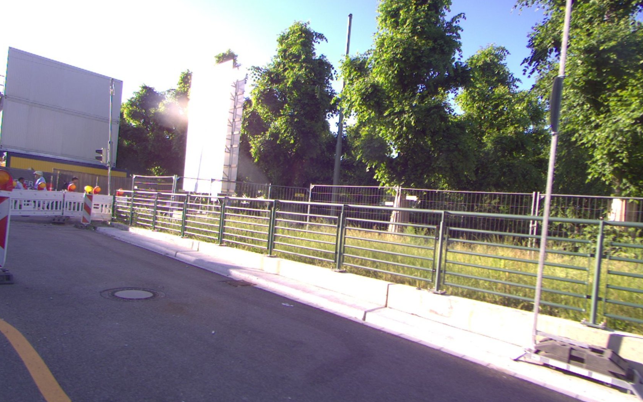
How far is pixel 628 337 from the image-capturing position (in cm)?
401

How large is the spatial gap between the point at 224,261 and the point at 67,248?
12.9 feet

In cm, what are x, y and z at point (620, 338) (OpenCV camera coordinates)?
(332, 146, 400)

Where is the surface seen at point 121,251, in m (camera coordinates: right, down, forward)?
(-5.09, 1.24, 9.78)

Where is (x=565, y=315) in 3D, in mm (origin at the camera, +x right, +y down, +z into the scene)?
(3347, 1516, 4989)

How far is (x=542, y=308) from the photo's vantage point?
4759 mm

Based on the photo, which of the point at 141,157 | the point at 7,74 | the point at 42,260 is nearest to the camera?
the point at 42,260

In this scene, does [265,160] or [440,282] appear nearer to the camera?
[440,282]

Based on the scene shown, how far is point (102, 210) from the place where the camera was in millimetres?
16740

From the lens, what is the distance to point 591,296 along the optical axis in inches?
193

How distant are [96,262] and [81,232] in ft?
20.7

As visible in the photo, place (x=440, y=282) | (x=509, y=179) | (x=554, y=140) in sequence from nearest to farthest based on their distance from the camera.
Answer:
(x=554, y=140) → (x=440, y=282) → (x=509, y=179)

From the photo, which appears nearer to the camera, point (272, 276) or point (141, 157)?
point (272, 276)

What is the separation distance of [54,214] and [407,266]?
14.6m

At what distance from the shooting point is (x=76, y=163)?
82.9 feet

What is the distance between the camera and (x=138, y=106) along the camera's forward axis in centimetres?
3375

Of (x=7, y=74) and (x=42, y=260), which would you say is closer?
(x=42, y=260)

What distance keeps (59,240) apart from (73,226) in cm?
463

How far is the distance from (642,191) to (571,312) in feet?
24.1

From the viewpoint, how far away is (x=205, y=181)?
49.8ft

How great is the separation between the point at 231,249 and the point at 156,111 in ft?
93.0

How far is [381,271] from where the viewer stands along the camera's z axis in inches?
250

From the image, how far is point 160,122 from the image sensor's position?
92.4ft
